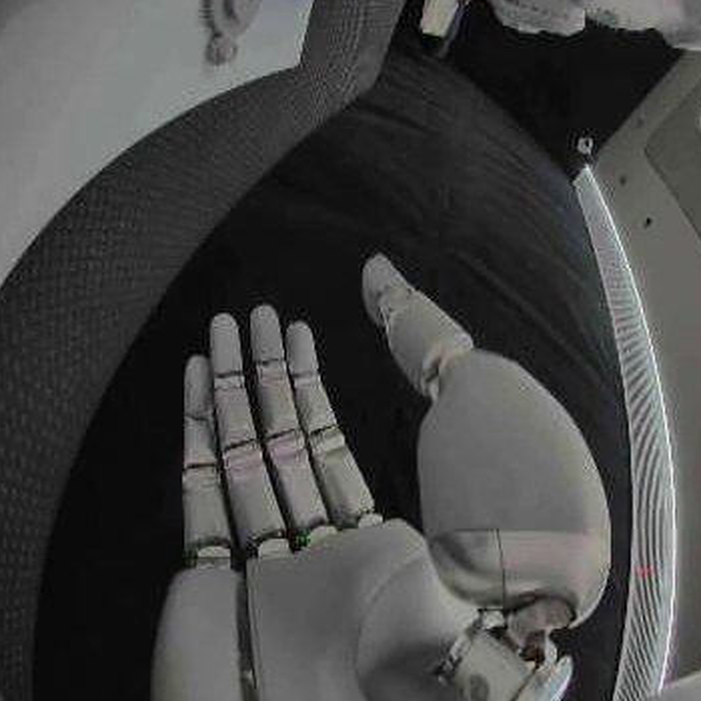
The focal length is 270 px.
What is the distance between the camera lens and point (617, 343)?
1280mm

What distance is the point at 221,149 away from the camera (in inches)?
9.43

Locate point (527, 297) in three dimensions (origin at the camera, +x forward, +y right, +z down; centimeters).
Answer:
(98.9, 76.7, -19.6)

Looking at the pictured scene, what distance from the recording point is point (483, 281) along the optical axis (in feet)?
3.015

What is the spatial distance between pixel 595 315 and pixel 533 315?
798 mm

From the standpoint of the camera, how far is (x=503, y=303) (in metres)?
0.922

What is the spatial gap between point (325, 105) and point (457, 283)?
0.641 m

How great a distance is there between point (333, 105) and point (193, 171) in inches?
14.08

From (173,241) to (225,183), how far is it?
0.087 m

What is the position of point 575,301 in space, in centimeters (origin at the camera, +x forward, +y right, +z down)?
(116.4, 127.3, -24.5)

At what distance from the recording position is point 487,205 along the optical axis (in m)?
1.102

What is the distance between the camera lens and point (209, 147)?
0.220m

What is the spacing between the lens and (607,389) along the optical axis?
1040 mm

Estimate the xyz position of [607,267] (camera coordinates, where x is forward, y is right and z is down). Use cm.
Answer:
(148.1, 205.9, -58.5)

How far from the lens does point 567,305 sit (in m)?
1.108

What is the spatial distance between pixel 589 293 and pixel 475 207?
103.1 cm

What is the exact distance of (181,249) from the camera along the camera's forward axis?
0.831 feet
